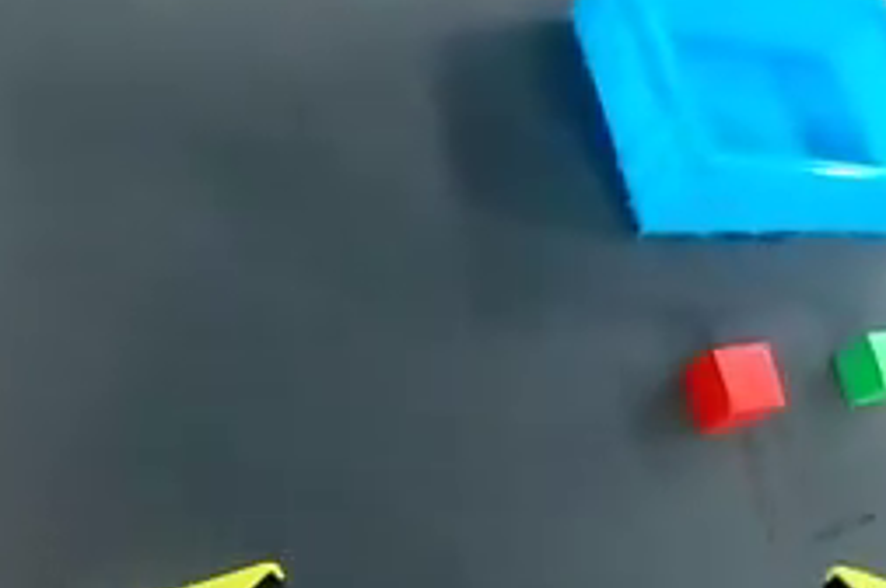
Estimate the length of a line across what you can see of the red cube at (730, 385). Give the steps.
Actual span ≈ 3.9 cm
Endpoints: (691, 399), (774, 371)
Apparent span = √((774 - 691)² + (399 - 371)²) = 88 px
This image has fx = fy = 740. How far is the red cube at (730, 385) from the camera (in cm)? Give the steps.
Depth = focal length · actual span / apparent span = 740 · 3.9 / 88 = 32.8 cm
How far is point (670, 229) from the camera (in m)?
0.36
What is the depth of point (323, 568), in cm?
24.4
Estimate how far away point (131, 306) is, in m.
0.26
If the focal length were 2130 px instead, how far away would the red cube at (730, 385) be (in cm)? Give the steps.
Depth = focal length · actual span / apparent span = 2130 · 3.9 / 88 = 94.4 cm
